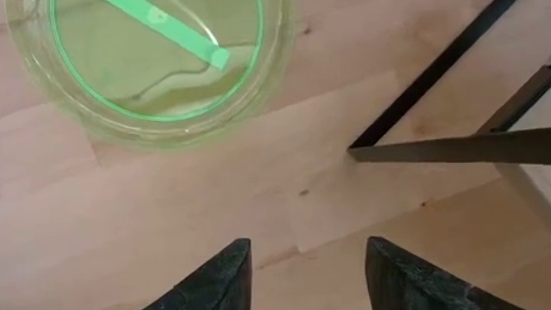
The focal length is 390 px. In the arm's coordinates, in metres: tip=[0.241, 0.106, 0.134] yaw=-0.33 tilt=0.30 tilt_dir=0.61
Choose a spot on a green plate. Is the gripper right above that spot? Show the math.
Green plate: pixel (149, 43)
Where the gripper would land: (253, 197)
Offset right in the picture ~ -0.062 m
Offset up in the picture ~ 0.094 m
Picture right, in the arm's axes = (cos(yaw), sin(yaw)) = (cos(-0.33), sin(-0.33)) = (0.946, -0.324)
Picture up, in the arm's axes = (-sin(yaw), cos(yaw)) = (0.324, 0.946)
Move = offset right * picture right + offset up * picture up = -0.062 * (0.946, -0.324) + 0.094 * (0.324, 0.946) = (-0.028, 0.109) m
Target = tip + move = (0.241, 0.106) + (-0.028, 0.109) = (0.213, 0.215) m
Length of the move = sqrt((-0.028)**2 + 0.109**2) = 0.113 m
Lined up (within 0.02 m)? 0.113 >= 0.02, so no
